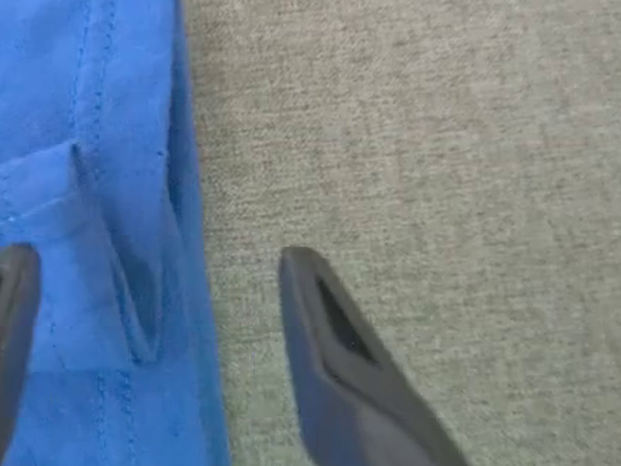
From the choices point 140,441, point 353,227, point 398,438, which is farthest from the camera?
point 353,227

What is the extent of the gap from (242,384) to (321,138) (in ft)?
0.169

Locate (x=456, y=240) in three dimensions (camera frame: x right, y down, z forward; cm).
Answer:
(2.8, 0.1, 14.8)

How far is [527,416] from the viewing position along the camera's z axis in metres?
0.144

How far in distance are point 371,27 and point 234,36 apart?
0.096 ft

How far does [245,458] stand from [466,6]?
10.5 centimetres

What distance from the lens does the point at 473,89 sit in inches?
6.07

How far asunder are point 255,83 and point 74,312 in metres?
0.061

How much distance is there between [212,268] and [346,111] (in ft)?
0.141

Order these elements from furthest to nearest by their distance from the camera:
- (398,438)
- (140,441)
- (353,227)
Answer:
(353,227) > (140,441) > (398,438)

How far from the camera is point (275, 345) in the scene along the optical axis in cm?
13.9

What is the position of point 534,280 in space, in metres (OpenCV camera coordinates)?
(0.042, 0.009, 0.149)

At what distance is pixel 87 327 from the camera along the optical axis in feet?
0.391

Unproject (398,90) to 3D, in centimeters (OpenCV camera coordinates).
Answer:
(1.8, -3.0, 15.1)

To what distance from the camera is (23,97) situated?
125mm

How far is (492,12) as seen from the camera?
15.9cm

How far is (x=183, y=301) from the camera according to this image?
5.09 inches

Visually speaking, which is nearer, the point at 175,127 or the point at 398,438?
the point at 398,438

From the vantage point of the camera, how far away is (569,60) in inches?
6.28

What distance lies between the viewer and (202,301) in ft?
0.442

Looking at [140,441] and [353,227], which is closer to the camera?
[140,441]

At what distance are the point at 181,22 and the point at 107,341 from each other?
6.6cm
